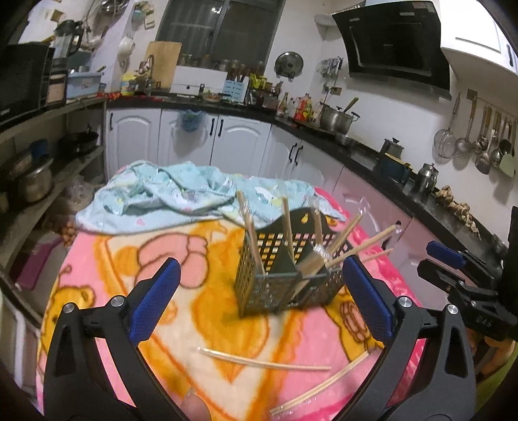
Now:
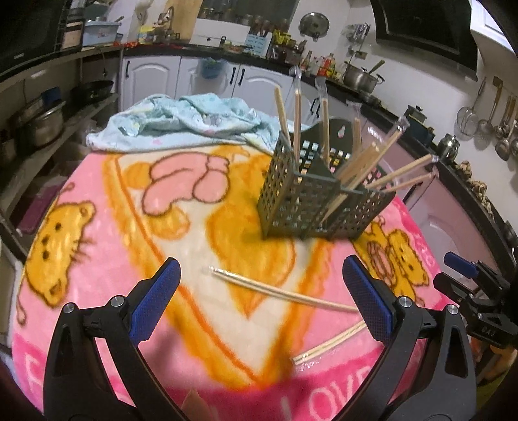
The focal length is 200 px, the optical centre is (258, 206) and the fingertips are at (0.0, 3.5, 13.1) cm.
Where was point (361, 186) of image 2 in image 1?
[323, 269]
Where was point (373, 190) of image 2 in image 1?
[335, 270]
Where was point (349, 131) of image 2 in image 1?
[311, 219]
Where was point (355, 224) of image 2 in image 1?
[324, 294]
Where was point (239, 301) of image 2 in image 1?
[223, 371]
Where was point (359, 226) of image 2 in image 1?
[329, 294]
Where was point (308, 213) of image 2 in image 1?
[278, 293]
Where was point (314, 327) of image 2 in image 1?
[287, 386]
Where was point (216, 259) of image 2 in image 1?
[201, 339]
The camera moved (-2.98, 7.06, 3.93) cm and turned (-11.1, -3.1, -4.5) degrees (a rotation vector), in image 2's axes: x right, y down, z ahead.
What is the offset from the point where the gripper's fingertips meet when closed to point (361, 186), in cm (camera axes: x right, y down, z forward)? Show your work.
Match in image 1: (323, 269)
Lens distortion: too large to triangulate
Depth ≈ 23.6 cm
Right of the camera ≈ 13.4 cm
Down from the camera ≈ -2.6 cm
Offset = (right, down, depth) − fingertips = (13.4, -2.6, 23.6) − (0.0, 3.5, 13.1) = (13.4, -6.1, 10.5) cm
Between the fingers? no
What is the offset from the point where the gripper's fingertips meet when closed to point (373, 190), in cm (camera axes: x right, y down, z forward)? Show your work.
Match in image 1: (335, 270)
Lens distortion: too large to triangulate
Depth ≈ 23.2 cm
Right of the camera ≈ 15.2 cm
Down from the camera ≈ -2.1 cm
Offset = (right, down, depth) − fingertips = (15.2, -2.1, 23.2) − (0.0, 3.5, 13.1) = (15.2, -5.6, 10.1) cm
Between the fingers? no
